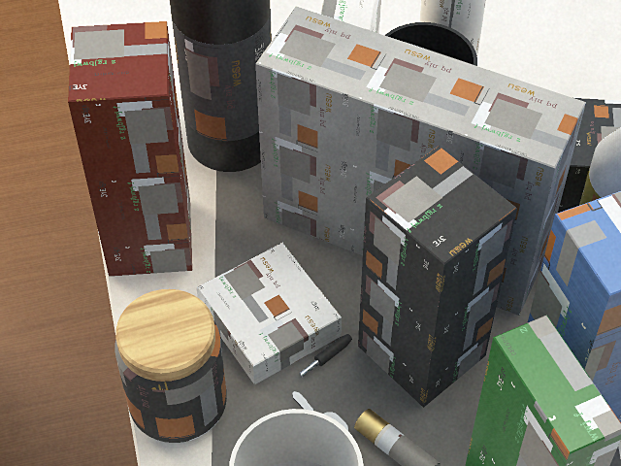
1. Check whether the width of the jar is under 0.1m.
Yes.
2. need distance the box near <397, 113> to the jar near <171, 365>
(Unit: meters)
0.228
